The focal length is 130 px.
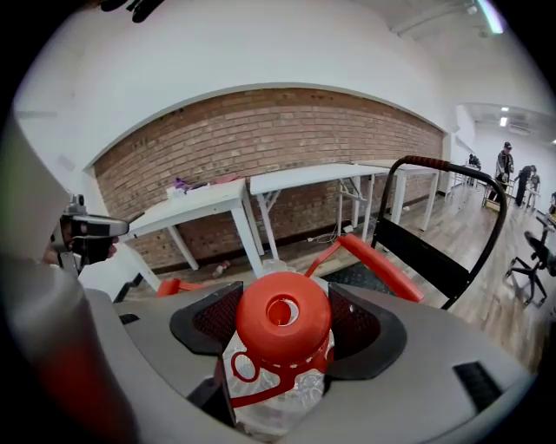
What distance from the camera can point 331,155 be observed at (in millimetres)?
1112

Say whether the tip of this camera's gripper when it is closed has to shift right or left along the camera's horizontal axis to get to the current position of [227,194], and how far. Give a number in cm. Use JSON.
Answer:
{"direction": "left", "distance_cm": 22.4}

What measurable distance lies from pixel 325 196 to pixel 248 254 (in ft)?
3.124

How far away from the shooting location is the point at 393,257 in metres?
0.952

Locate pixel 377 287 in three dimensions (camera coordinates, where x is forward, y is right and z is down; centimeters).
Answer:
(60.1, 51.9, 37.0)

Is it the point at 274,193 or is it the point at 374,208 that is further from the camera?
the point at 374,208

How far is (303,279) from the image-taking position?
89 millimetres

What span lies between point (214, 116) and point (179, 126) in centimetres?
29.2

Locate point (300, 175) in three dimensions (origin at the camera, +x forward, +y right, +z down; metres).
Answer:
(0.688, 0.084, -0.252)

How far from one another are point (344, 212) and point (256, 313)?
1.510 metres

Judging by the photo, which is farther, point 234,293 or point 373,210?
point 373,210

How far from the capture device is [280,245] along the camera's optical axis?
137.4 cm

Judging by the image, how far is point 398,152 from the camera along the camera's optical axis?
126.2cm

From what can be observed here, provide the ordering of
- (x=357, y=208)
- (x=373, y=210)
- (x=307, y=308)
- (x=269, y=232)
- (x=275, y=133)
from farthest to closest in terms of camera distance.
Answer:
(x=373, y=210)
(x=357, y=208)
(x=275, y=133)
(x=269, y=232)
(x=307, y=308)

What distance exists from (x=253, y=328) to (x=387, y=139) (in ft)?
6.379

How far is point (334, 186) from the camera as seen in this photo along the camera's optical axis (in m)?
1.245

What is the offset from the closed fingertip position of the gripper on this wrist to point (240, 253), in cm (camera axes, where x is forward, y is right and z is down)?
(120.3, -45.7, 28.1)

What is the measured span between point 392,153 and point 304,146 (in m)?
1.203

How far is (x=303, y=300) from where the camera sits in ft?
0.248

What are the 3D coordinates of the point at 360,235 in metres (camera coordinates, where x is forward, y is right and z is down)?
(1.317, 0.833, 0.150)

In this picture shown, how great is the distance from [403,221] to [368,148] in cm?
104.1

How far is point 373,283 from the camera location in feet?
2.082

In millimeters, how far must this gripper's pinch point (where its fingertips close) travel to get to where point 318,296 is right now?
41

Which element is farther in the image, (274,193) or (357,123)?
(357,123)

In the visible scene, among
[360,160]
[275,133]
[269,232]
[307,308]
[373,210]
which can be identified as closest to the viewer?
[307,308]

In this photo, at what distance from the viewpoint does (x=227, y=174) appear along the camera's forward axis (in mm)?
978

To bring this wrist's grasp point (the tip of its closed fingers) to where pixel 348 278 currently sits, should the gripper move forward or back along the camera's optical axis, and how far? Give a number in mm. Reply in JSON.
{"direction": "forward", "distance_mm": 596}
